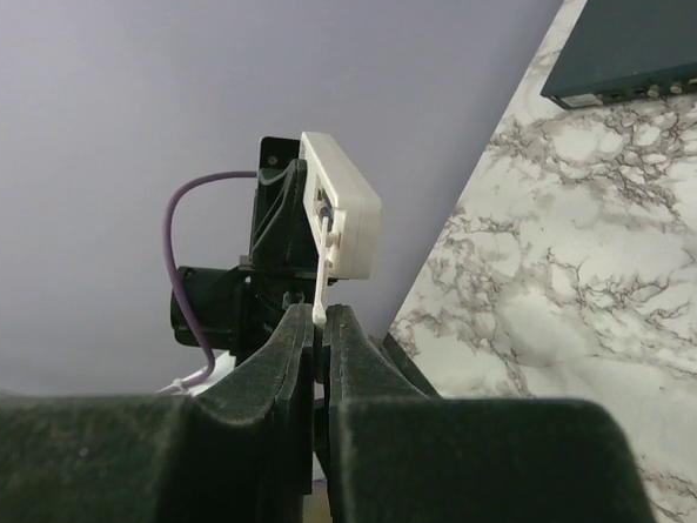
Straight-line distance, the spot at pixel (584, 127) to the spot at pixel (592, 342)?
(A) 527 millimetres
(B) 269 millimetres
B
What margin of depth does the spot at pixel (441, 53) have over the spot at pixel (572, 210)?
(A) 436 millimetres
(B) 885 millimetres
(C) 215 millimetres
C
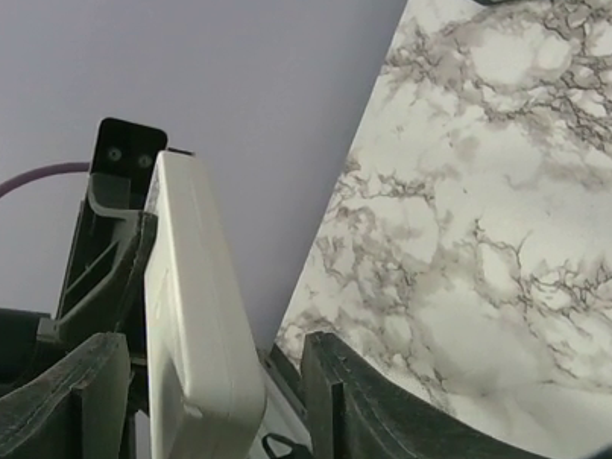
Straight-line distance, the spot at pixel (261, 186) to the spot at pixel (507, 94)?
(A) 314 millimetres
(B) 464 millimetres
A
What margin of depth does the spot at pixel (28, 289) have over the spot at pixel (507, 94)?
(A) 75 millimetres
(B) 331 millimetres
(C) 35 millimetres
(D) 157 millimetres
D
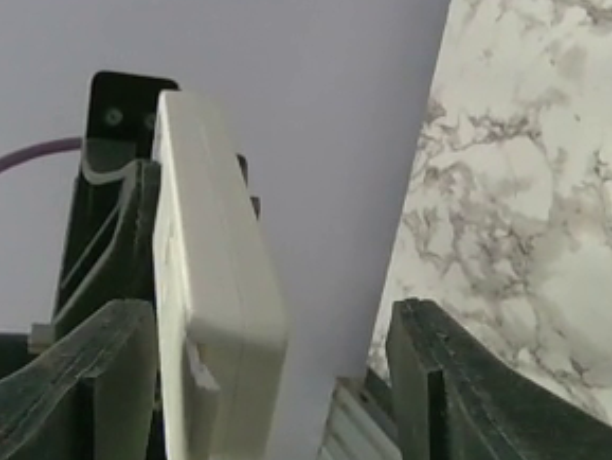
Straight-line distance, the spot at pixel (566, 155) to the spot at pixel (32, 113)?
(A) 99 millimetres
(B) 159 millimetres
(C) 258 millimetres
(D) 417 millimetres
D
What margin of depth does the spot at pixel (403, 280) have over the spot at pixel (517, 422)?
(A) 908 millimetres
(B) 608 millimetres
B
